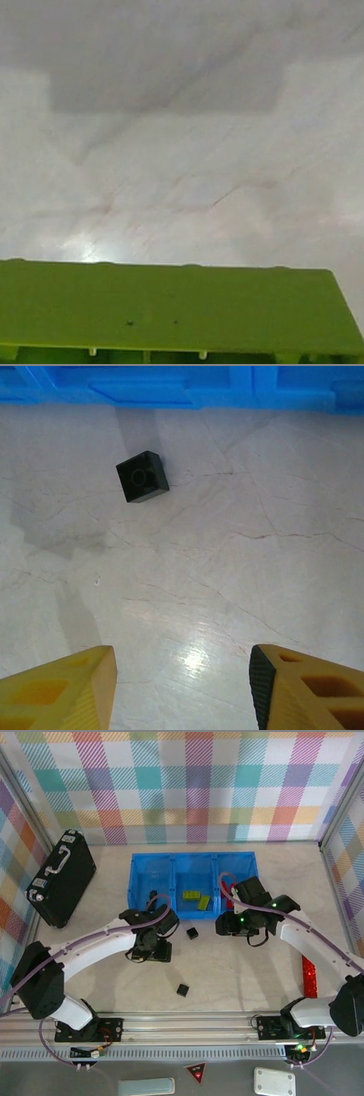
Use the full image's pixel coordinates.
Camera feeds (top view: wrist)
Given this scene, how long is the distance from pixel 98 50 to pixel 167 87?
0.073ft

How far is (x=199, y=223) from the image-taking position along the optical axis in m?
0.170

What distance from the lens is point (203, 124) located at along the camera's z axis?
160 mm

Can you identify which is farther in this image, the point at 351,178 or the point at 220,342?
the point at 351,178

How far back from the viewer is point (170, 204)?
0.167m

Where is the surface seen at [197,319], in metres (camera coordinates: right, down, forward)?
(0.002, 0.021, 0.084)

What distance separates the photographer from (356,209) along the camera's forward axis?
17.3cm

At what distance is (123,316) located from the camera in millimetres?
84

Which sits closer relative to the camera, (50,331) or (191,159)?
(50,331)

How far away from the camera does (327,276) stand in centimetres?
9.5

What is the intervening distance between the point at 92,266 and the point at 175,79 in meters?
0.078

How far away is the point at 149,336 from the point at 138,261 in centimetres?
9.3

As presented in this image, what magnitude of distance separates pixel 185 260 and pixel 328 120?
0.061m

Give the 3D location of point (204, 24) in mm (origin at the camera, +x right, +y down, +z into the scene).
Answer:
(6, -44, 151)

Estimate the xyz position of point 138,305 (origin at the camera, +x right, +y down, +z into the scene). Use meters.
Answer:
(-0.007, 0.020, 0.086)

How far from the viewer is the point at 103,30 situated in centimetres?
14.9

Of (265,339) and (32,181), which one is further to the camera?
(32,181)

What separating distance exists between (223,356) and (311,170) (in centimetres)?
9.2

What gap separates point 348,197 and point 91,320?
11.2cm

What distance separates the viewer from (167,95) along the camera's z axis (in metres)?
0.156

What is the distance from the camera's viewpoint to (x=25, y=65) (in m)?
0.150
